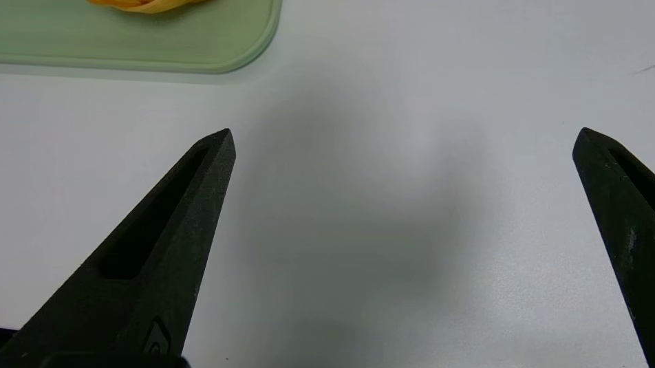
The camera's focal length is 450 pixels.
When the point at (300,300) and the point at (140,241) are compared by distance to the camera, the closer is the point at (140,241).
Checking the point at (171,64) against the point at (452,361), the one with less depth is the point at (452,361).
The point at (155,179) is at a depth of 0.245 m.
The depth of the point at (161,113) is 0.251 m.
